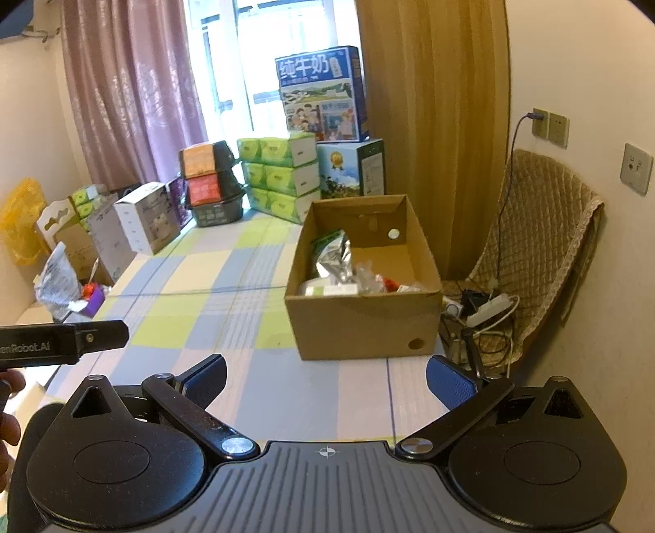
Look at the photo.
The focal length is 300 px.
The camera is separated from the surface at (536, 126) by 66.6 centimeters.
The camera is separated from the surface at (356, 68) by 67.0 centimeters.
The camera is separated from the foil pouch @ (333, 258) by 56.5 centimeters.
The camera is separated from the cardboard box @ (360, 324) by 42.1 centimeters.
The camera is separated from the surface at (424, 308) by 39.7 centimeters.
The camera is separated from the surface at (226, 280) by 68.9 centimeters.
